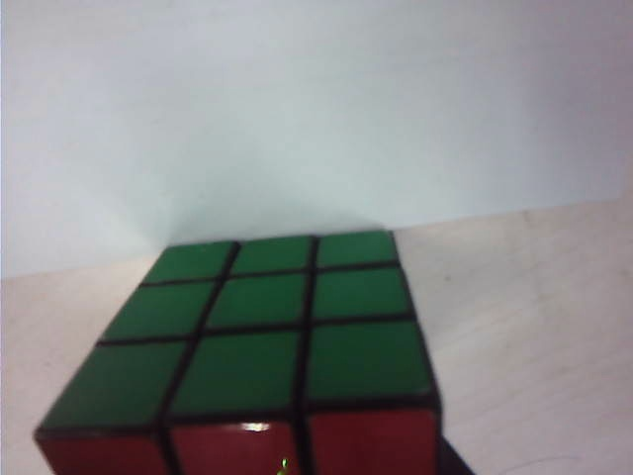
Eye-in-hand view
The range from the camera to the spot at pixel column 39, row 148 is 9.9 centimeters.
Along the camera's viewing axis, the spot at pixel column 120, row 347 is 7.9 centimeters out.
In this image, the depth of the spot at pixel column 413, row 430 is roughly 6.3 centimeters.
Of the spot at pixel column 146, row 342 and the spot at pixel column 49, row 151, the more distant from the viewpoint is the spot at pixel column 49, row 151.
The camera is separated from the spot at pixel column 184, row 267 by 10.1 centimeters.
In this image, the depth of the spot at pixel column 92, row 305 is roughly 11.9 centimeters.
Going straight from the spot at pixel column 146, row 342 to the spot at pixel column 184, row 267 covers 2.5 centimeters.
